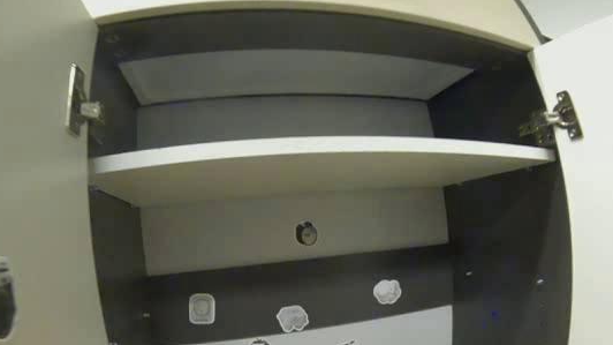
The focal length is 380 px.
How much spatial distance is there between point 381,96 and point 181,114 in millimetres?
357

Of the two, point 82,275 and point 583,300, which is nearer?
point 82,275

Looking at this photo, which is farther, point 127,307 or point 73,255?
point 127,307

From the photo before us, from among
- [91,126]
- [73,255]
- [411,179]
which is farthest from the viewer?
[411,179]

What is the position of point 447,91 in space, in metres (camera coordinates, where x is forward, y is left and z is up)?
(0.632, -0.253, 0.180)

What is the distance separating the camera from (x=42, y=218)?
179 millimetres

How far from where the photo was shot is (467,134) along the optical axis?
589 mm

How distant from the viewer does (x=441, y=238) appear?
657 mm

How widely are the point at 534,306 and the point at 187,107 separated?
63.6 cm

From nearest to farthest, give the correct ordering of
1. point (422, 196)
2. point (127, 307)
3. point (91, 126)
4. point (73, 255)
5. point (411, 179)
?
point (73, 255)
point (91, 126)
point (127, 307)
point (411, 179)
point (422, 196)

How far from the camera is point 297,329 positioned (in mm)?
547

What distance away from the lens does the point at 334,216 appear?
2.004 ft

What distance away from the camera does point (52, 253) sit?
18.5cm

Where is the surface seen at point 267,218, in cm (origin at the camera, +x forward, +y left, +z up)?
(58.0, 6.1, -8.3)

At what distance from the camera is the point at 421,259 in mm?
635

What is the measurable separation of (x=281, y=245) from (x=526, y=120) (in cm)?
43.0

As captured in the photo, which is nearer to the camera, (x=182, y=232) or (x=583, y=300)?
(x=583, y=300)

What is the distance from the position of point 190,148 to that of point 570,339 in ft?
1.64

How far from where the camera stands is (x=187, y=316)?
50.8 cm

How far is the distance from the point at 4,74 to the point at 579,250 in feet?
1.80

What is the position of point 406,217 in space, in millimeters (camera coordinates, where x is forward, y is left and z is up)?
(646, -180, -85)

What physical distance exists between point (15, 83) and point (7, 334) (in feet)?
0.50

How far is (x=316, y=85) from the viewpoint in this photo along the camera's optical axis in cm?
60.3
